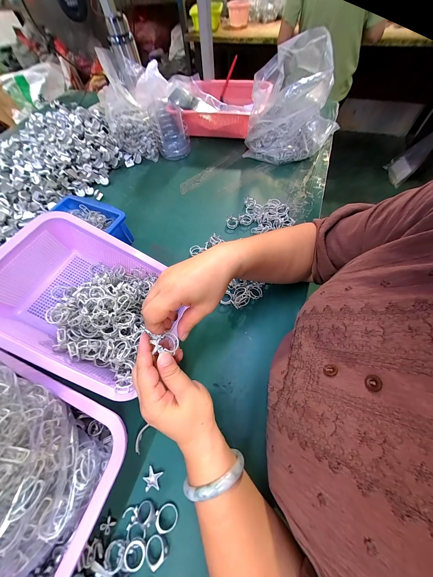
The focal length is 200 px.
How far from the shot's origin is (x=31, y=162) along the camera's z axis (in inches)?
20.97

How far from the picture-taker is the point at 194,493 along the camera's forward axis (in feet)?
0.630

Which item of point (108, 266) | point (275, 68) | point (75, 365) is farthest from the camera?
point (275, 68)

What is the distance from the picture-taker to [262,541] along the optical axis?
7.15 inches

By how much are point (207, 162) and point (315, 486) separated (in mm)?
721

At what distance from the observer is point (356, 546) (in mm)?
120

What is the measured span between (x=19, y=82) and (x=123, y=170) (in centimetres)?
184.2

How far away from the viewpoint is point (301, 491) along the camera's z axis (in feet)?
0.535

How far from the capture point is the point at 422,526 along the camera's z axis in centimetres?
10.7

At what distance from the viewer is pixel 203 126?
1.993 feet

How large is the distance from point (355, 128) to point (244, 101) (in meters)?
1.875

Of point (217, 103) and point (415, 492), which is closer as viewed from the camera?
point (415, 492)

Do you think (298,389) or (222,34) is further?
(222,34)

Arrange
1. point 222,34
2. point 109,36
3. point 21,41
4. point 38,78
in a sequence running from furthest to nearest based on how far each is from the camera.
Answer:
point 21,41 → point 38,78 → point 222,34 → point 109,36

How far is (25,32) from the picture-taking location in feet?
4.959

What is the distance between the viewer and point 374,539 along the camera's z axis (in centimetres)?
11.5

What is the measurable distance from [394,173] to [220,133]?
1818mm

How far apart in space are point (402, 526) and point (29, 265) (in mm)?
471

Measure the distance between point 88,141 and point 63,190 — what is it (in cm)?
17.3

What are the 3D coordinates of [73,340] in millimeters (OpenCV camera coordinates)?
(-200, 73, 279)

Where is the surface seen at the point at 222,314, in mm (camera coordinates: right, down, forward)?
(11, 46, 361)

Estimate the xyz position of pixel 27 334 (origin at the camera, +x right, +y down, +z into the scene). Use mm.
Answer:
(-267, 66, 282)

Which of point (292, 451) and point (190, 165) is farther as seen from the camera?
point (190, 165)
